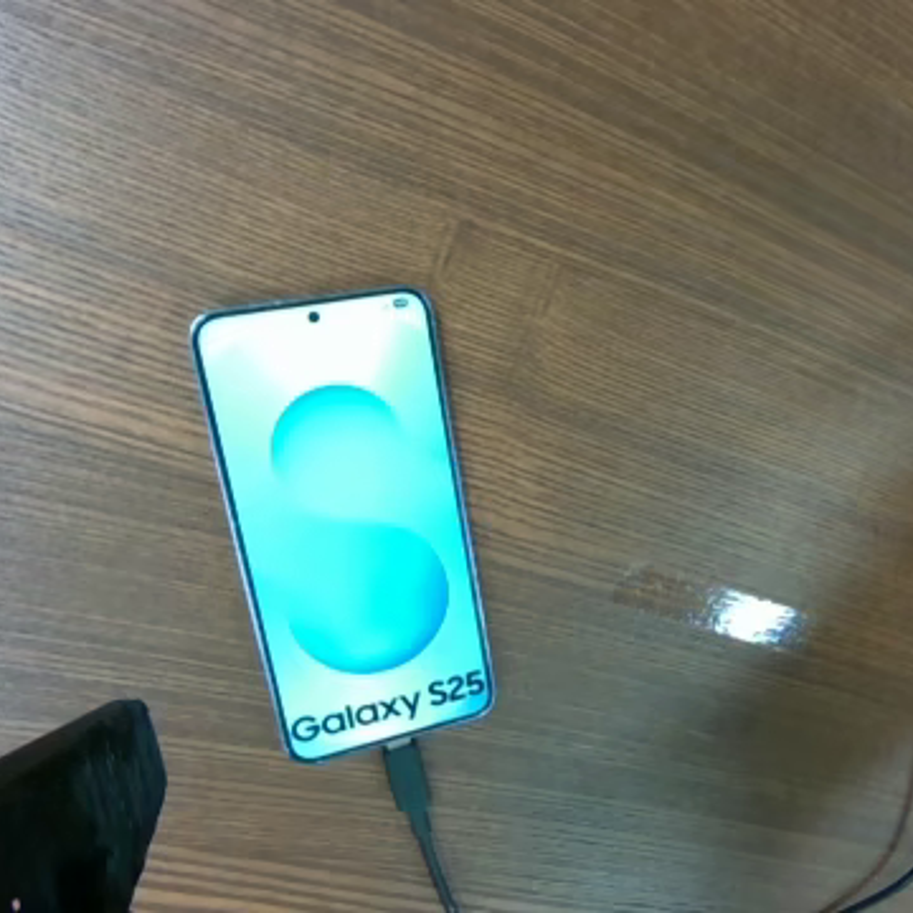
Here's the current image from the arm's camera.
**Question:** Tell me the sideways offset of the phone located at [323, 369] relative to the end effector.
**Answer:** 7.5 centimetres left.

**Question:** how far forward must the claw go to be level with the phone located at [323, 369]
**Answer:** Approximately 16.3 centimetres.

